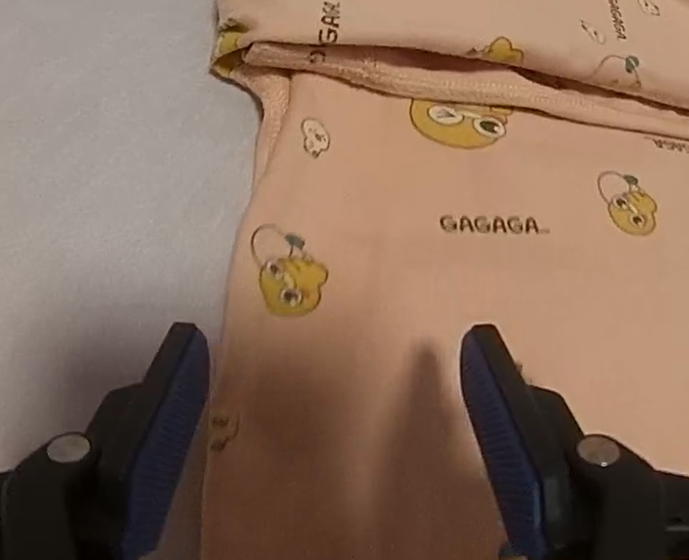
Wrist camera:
Q: is the spot at x=210, y=75 further away than 8 centimeters from cam
Yes or no?
A: yes
Q: Where along the depth axis is the spot at x=494, y=27, counting from the camera? (Unit: cm)
A: 17.6
Q: Which is at less depth: the spot at x=672, y=28 or the spot at x=252, y=452?
A: spot at x=252, y=452
